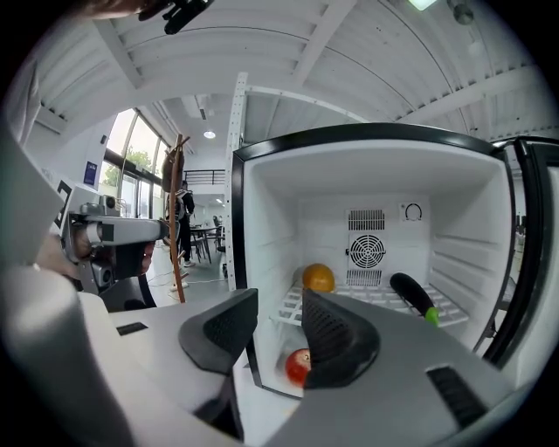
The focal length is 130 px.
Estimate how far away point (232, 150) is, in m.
0.484
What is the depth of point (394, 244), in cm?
25.3
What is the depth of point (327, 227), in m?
0.320
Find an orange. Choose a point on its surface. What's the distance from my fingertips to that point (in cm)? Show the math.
Where the fingertips would meet: pixel (271, 285), depth ≈ 10.7 cm
Orange: pixel (319, 278), depth ≈ 24.8 cm
Ahead = object depth - fingertip depth = 24.8 - 10.7 = 14.1 cm
Right of the fingertips ≈ 8.6 cm
Down from the fingertips ≈ 5.7 cm
Distance = √(ahead² + right² + down²) = √(14.1² + 8.6² + 5.7²) = 17.5 cm
